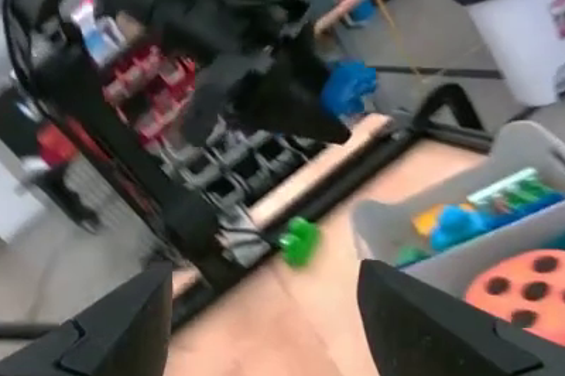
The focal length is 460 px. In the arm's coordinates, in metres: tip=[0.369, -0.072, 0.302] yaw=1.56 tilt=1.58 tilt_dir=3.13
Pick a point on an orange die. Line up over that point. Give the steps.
Orange die: pixel (545, 290)
Going straight down, the gripper lands: below the image
Offset right in the image ≈ 0.100 m
Offset up in the image ≈ 0.158 m
Image right, in the arm's axes = (cos(yaw), sin(yaw)) = (cos(1.56), sin(1.56)) = (0.011, 1.000)
Image up, in the arm's axes = (-sin(yaw), cos(yaw)) = (-1.000, 0.011)
Move = offset right × image right + offset up × image up = 0.100 × (0.011, 1.000) + 0.158 × (-1.000, 0.011) = (-0.157, 0.102) m
Target = tip + move = (0.369, -0.072) + (-0.157, 0.102) = (0.212, 0.030) m
Distance to move = √((-0.157)² + 0.102²) = 0.187 m
Lined up before moving (within 0.02 m)? 0.187 ≥ 0.02, so no
